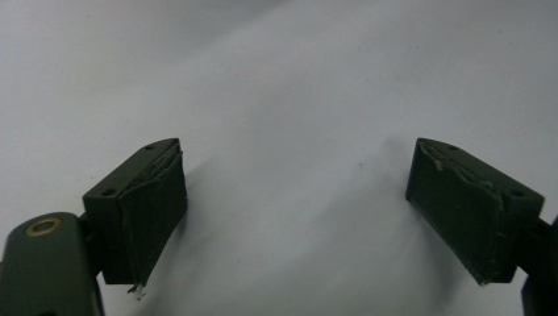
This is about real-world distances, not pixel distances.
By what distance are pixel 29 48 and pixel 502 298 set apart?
0.706 ft

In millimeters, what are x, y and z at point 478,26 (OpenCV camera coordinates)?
(100, -66, 142)

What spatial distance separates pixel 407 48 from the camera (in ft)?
0.44

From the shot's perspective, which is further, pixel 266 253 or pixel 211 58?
pixel 211 58

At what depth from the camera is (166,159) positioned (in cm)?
8.1

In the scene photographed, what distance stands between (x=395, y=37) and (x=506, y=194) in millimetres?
104

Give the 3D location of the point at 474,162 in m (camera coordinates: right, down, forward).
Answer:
(0.050, 0.001, 0.073)

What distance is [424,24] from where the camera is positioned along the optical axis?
142 mm

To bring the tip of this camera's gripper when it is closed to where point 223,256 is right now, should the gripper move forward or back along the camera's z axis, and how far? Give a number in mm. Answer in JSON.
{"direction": "back", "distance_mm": 20}

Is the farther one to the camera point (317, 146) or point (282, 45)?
point (282, 45)

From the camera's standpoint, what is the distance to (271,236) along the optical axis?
9.7cm

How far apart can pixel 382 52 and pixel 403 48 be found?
11mm

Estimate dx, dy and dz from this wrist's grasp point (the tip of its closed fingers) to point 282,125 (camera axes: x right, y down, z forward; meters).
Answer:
(-0.008, -0.021, 0.002)

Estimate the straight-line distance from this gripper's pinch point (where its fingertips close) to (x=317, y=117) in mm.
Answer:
25

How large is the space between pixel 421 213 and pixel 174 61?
0.393ft

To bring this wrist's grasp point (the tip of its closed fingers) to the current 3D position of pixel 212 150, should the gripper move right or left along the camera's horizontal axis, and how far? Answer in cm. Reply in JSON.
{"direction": "left", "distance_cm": 3.5}

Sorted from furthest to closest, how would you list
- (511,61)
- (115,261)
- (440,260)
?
1. (511,61)
2. (440,260)
3. (115,261)

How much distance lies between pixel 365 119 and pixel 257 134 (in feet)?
0.15

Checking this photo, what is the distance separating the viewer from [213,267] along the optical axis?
0.09 m

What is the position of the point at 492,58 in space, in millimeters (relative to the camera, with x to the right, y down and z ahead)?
(100, -47, 132)

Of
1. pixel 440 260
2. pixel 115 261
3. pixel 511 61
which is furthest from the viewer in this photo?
pixel 511 61

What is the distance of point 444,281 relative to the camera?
9.1 centimetres

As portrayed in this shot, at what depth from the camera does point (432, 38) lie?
0.14 metres

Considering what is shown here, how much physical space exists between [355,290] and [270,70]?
0.09 m

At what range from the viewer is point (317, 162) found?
0.11 metres

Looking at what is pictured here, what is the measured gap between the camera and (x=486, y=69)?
13.0 centimetres
